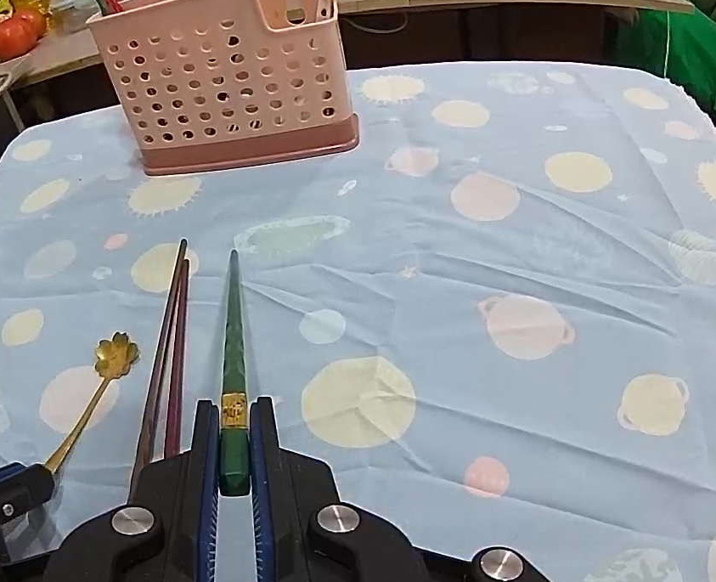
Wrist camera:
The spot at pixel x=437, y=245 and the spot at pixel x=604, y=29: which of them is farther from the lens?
The spot at pixel x=604, y=29.
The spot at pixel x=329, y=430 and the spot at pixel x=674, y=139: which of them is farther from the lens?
The spot at pixel x=674, y=139.
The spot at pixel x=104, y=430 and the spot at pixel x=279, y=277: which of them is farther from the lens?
The spot at pixel x=279, y=277.
